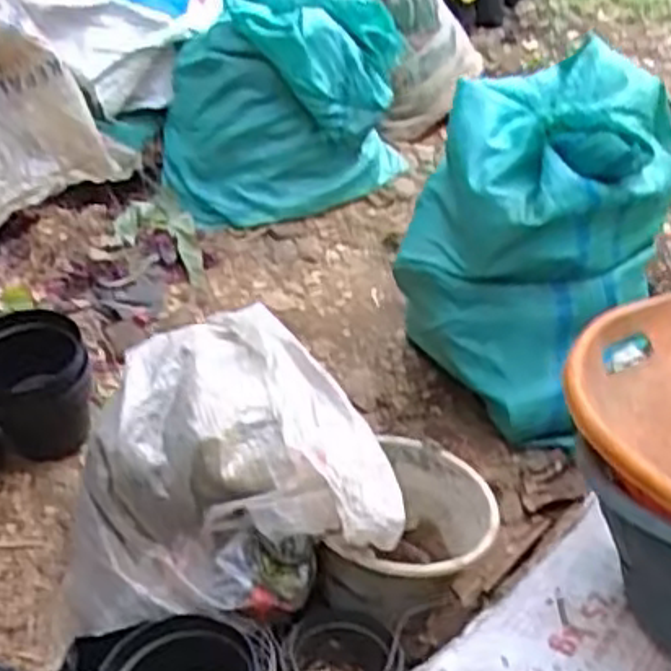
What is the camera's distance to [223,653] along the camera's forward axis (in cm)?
102.3

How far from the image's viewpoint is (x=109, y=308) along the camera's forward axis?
168.1cm

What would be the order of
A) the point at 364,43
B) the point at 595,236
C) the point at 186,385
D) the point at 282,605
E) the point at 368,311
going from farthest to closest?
1. the point at 364,43
2. the point at 368,311
3. the point at 595,236
4. the point at 186,385
5. the point at 282,605

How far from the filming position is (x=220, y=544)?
1.154m

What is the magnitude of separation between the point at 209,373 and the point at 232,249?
0.684 m

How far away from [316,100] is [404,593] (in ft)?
3.450

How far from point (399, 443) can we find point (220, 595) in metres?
0.326

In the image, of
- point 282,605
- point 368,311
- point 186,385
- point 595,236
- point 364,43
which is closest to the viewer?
point 282,605

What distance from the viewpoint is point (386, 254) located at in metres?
1.781

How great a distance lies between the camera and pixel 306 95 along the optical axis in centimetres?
181.8

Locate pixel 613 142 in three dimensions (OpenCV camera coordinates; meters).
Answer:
(0.376, -0.261, 1.272)

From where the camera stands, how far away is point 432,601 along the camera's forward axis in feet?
3.614

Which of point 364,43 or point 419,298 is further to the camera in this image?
point 364,43

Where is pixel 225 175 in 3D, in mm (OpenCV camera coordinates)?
(-233, -340, 1977)

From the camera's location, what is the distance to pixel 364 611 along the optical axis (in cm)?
112.8

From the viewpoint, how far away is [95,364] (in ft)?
5.302

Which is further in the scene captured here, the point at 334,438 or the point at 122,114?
the point at 122,114

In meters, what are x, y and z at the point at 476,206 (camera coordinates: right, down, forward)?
(0.193, -0.177, 1.283)

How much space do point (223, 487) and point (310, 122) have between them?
37.30 inches

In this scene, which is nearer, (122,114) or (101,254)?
(101,254)

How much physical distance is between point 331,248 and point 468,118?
0.522 metres

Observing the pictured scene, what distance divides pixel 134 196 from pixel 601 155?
3.323 ft

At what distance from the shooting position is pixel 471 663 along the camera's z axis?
929 mm
